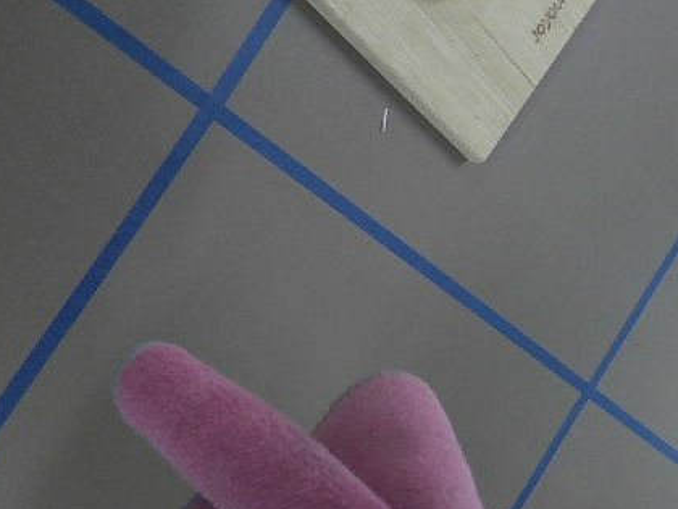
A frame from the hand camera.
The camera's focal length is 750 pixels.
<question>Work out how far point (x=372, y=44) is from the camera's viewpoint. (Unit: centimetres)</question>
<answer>44.4 centimetres</answer>
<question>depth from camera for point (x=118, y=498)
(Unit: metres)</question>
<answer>0.451 metres</answer>
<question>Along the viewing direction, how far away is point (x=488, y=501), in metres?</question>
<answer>0.594 metres</answer>
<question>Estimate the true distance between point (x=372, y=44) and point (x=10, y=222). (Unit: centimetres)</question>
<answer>22.2 centimetres</answer>
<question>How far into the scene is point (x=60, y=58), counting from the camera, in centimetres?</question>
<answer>38.4 centimetres</answer>
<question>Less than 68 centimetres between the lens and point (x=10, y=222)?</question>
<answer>Yes</answer>
